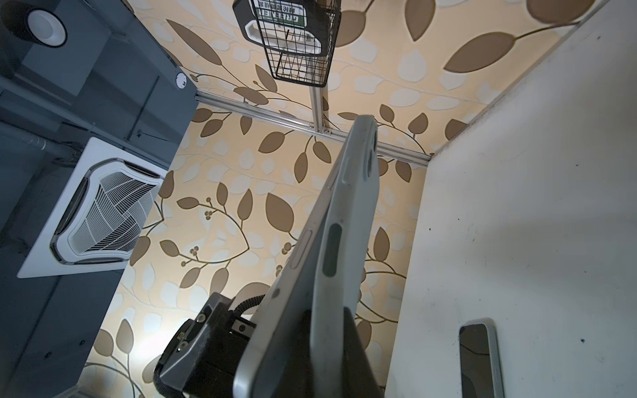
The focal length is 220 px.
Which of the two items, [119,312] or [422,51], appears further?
[119,312]

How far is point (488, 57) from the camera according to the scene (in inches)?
16.70

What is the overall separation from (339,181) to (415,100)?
0.582m

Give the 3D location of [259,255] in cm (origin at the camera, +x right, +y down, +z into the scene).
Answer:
(-24.1, 20.6, 79.8)

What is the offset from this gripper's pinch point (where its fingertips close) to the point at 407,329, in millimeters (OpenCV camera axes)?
(217, 290, 503)

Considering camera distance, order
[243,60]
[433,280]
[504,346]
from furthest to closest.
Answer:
[243,60], [433,280], [504,346]

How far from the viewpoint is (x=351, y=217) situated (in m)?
0.092

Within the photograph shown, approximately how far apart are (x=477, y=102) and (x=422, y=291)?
1.482ft

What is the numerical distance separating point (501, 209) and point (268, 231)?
679 mm

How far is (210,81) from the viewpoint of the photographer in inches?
32.20

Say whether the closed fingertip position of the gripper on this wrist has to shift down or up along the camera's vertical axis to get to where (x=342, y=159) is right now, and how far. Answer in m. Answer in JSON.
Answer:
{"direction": "up", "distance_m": 0.067}

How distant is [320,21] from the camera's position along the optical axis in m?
0.286

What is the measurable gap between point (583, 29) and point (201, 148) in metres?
1.036

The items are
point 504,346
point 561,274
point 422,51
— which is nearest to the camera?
point 561,274

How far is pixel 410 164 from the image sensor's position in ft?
2.837

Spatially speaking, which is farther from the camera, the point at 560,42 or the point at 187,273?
the point at 187,273

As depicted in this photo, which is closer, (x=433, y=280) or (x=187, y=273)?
(x=433, y=280)

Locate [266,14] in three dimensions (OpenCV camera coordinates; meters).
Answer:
(-0.077, -0.217, 0.287)

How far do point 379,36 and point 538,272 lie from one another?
0.456m

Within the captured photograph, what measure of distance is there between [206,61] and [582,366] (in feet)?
3.201

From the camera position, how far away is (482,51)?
41.7 cm

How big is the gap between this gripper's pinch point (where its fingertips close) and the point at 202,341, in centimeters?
10.8

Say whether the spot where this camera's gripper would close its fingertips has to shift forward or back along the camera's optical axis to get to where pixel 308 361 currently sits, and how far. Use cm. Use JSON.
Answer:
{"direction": "back", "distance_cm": 2.8}

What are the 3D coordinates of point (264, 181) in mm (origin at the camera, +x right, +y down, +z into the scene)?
(-237, -43, 858)

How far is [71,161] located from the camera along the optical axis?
1.771 m

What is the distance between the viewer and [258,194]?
0.847m

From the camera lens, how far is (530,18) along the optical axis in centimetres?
34.7
